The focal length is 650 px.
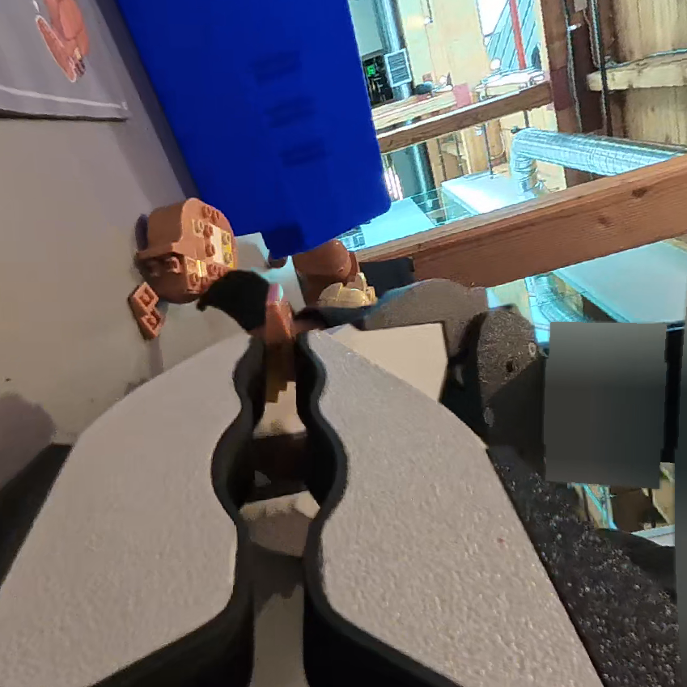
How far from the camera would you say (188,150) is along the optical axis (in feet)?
1.18

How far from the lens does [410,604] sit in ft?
0.23

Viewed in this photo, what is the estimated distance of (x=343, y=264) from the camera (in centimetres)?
45.2

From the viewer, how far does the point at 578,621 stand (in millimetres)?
70

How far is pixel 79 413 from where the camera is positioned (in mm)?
166

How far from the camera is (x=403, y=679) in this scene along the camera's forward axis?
0.206 ft

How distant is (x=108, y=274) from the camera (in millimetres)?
211

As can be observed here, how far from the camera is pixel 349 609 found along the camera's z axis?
6.9 cm

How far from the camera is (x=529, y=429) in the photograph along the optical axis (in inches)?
9.35
